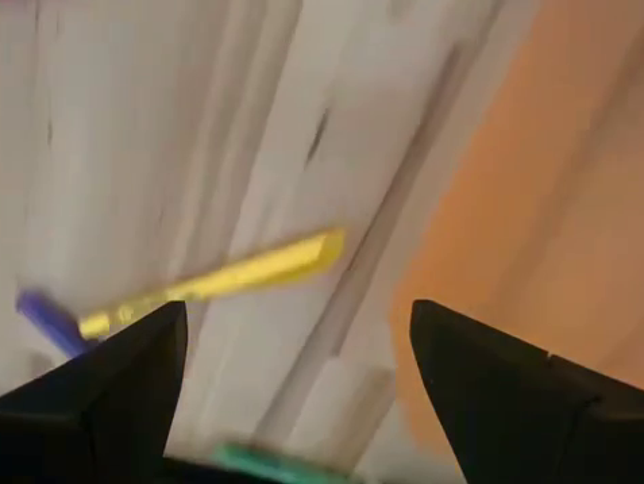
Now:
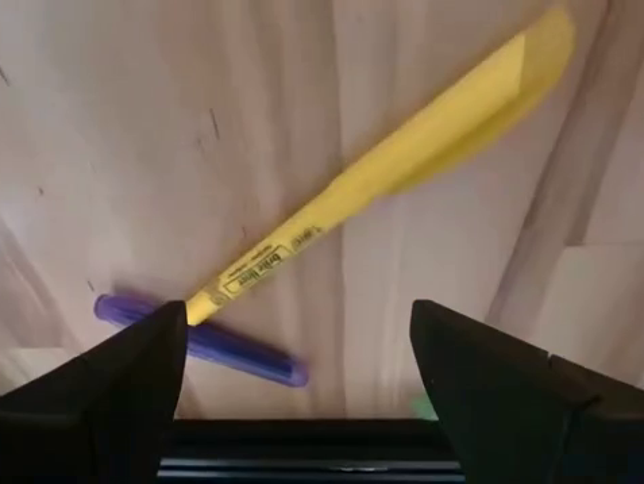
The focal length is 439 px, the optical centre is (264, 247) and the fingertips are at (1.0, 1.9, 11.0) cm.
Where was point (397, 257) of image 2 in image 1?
[235, 334]
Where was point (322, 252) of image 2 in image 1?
[192, 312]
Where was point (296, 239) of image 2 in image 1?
[182, 296]
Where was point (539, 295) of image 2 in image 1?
[309, 387]
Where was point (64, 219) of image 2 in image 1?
[30, 227]
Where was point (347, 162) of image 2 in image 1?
[228, 262]
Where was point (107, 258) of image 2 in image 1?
[43, 266]
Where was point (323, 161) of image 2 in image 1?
[215, 254]
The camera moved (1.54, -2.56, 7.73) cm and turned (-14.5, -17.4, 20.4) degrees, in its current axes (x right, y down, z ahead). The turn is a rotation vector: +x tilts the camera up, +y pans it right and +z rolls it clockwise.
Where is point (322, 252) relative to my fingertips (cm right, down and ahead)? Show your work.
Match in image 1: (192, 312)
Lens distortion: small
Without the rotation = (192, 312) rotated by (14.5, 17.4, -20.4) degrees = (332, 199)
Disparity in y = 199 - 252 = -53 px
Pixels from centre = 199 - 247 = -48 px
Depth = (focal length * move down - pixels from centre * move ahead) / disparity = (439 * (-2.56) - (-48) * 7.73) / (-53) = (-1123.84 - (-371.04)) / (-53) = -752.8 / (-53) = 14.2 cm
Right of the camera = (x - centre x) * depth / focal length = (322 - 264) * 14.2 / 439 = 1.9 cm
Down from the camera = (y - centre y) * depth / focal length = (252 - 247) * 14.2 / 439 = 0.2 cm
From the fingertips = (right, down, depth) - fingertips = (1.9, 0.2, 14.2) - (1.0, 1.9, 11.0) = (0.9, -1.7, 3.2) cm
Between the fingers? no
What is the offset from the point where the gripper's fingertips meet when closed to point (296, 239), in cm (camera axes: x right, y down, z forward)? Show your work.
Match in image 1: (182, 296)
Lens distortion: small
Without the rotation = (182, 296) rotated by (14.5, 17.4, -20.4) degrees = (317, 188)
Disparity in y = 188 - 239 = -51 px
Pixels from centre = 188 - 247 = -59 px
Depth = (focal length * move down - pixels from centre * move ahead) / disparity = (439 * (-2.56) - (-59) * 7.73) / (-51) = (-1123.84 - (-456.07)) / (-51) = -667.77 / (-51) = 13.1 cm
Right of the camera = (x - centre x) * depth / focal length = (296 - 264) * 13.1 / 439 = 1.0 cm
Down from the camera = (y - centre y) * depth / focal length = (239 - 247) * 13.1 / 439 = -0.2 cm
From the fingertips = (right, down, depth) - fingertips = (1.0, -0.2, 13.1) - (1.0, 1.9, 11.0) = (0.0, -2.1, 2.1) cm
Between the fingers? no
